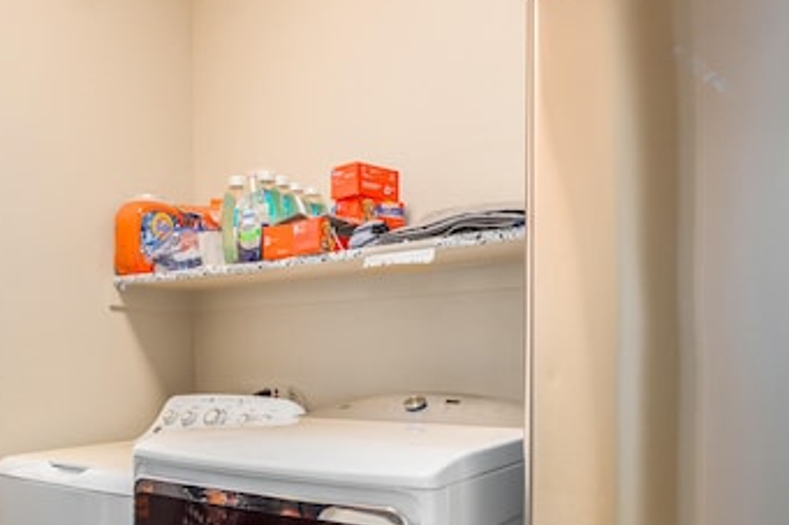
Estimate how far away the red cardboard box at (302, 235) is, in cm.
191.8
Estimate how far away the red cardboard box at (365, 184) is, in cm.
201.4
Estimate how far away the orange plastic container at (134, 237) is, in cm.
226.8
